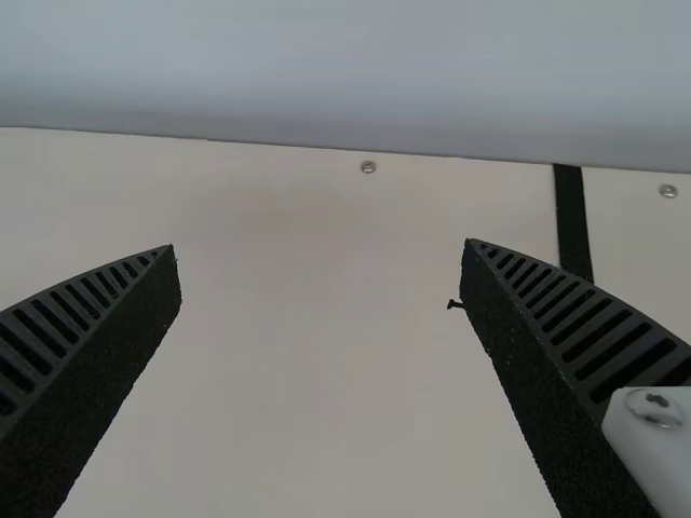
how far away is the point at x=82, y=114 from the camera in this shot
47.2 centimeters
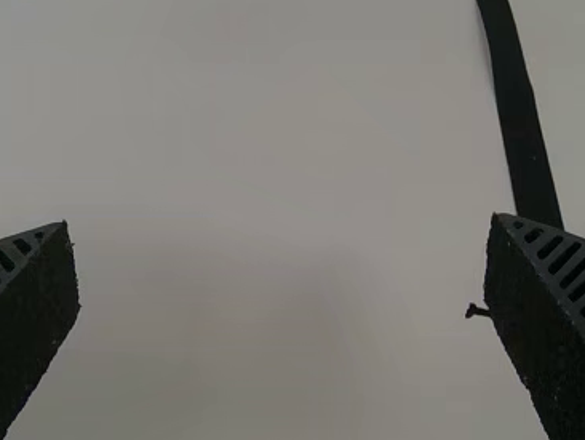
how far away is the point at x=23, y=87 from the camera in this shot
41.4 centimeters
